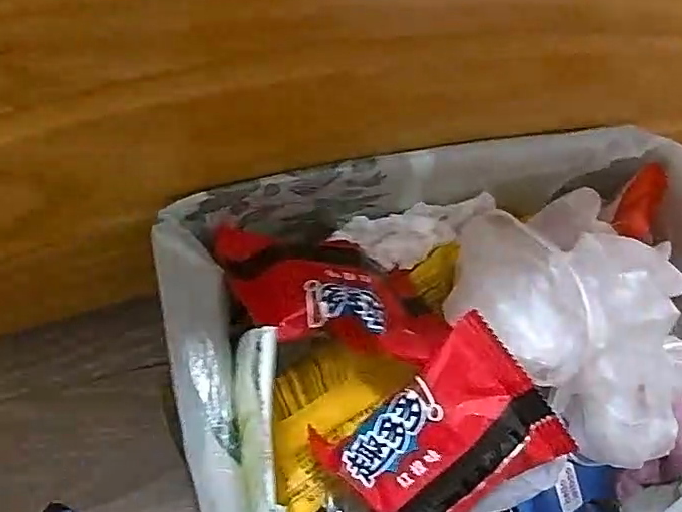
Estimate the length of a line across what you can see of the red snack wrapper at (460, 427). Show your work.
Physical span ≈ 7.6 cm
Edge pixels: (365, 502), (527, 376)
Span in the image = sqrt((527 - 365)^2 + (502 - 376)^2) = 205 px
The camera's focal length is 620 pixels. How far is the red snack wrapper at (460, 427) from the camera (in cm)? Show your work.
Depth = focal length * physical span / span in the image = 620 * 7.6 / 205 = 23.0 cm
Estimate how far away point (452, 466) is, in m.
0.221
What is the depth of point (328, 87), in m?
0.184
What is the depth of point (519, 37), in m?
0.177
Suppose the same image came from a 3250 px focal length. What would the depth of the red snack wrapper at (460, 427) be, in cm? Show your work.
Depth = focal length * physical span / span in the image = 3250 * 7.6 / 205 = 120.5 cm
